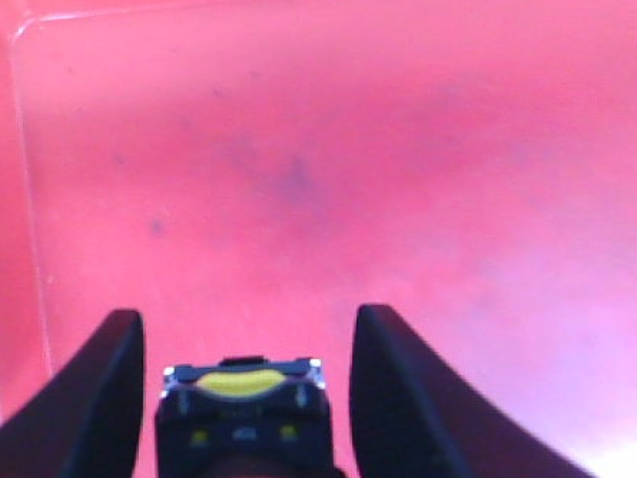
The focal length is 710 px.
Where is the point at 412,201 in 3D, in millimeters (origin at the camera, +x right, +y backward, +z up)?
(34, -259, 14)

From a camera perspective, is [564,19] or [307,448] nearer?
[307,448]

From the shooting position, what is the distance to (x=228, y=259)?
9.49 inches

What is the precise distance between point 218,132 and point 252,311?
0.207 feet

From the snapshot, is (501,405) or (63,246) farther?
(501,405)

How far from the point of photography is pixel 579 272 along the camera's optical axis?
273 millimetres

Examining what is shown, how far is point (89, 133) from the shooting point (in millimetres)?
233

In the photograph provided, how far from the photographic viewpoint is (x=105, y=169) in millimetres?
233

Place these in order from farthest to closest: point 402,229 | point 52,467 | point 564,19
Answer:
point 564,19 > point 402,229 > point 52,467

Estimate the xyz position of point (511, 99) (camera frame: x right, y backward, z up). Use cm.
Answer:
(7.2, -27.1, 5.3)

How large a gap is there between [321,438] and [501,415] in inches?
1.04

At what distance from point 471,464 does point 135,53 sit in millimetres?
198

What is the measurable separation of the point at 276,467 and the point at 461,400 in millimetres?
25

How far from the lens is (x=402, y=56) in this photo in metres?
0.261

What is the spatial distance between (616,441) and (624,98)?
127mm

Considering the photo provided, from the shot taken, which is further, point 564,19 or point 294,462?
point 564,19

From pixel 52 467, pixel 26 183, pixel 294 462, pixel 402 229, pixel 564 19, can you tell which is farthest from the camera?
pixel 564 19

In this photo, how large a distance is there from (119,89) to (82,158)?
0.027 meters

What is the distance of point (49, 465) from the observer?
73mm

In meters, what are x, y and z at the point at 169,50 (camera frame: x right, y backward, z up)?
(-0.052, -0.240, 0.066)

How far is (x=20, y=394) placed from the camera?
0.688ft

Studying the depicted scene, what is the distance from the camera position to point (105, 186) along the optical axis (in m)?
0.233

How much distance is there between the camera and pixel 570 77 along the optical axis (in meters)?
0.278
